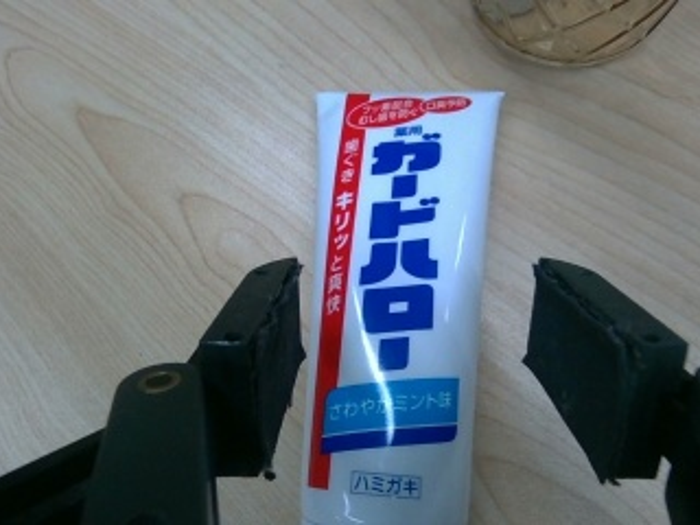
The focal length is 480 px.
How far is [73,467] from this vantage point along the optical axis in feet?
0.214

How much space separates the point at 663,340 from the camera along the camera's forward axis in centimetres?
6.6

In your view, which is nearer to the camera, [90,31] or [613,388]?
[613,388]

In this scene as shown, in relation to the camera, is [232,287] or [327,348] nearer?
[327,348]

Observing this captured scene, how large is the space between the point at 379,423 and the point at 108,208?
0.400ft

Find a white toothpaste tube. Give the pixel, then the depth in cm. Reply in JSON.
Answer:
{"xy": [405, 165], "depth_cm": 13.6}

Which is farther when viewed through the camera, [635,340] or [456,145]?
[456,145]

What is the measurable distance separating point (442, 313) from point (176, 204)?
0.101 m

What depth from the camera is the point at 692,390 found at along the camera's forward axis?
0.064 metres

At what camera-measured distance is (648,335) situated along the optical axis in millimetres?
67

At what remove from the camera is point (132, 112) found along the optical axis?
0.177 meters

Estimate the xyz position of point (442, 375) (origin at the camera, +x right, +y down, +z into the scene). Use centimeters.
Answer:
(2.2, 2.6, 11.0)

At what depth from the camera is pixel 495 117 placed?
0.144 metres

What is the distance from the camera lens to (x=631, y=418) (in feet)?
0.223

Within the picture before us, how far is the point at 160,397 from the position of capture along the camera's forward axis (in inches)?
2.55

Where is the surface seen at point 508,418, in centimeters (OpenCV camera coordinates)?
(4.6, 4.5, 13.5)

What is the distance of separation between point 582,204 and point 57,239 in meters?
0.175

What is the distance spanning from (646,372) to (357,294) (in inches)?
2.69
